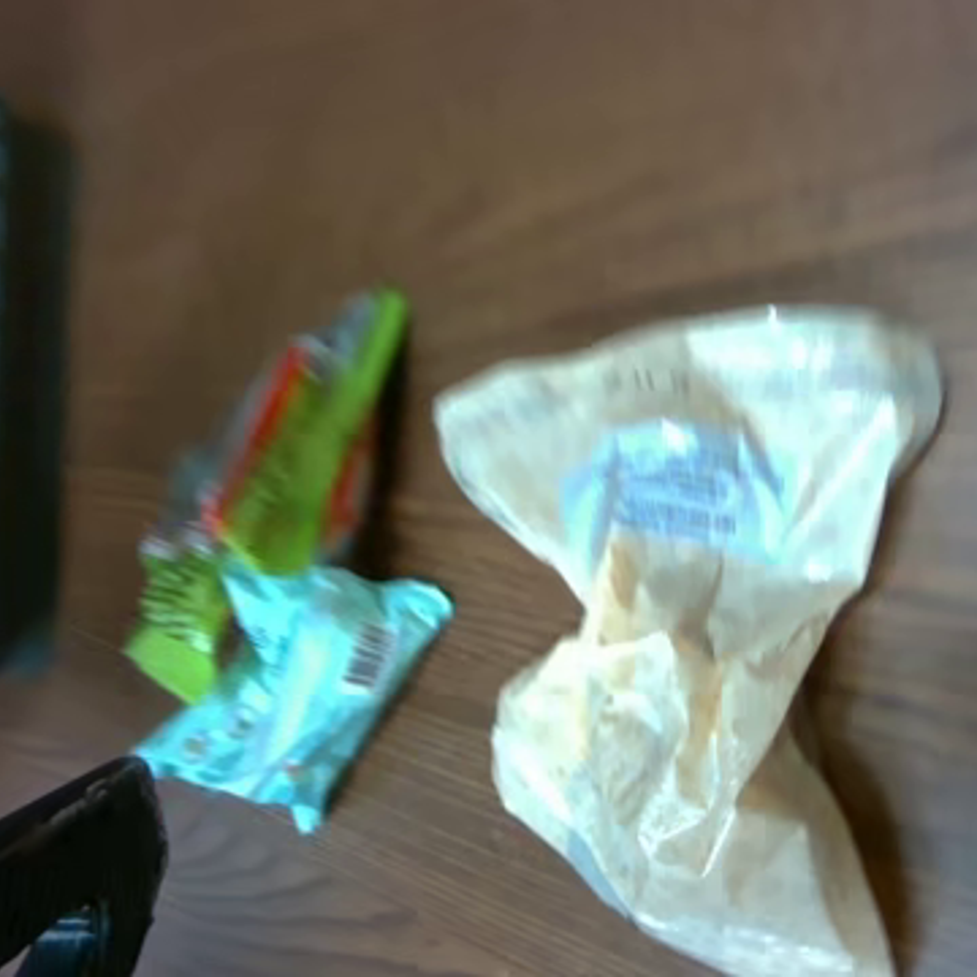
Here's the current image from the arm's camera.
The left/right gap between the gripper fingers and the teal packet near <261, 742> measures twelve centimetres to the left.
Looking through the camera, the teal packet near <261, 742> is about thirty-three centimetres away.
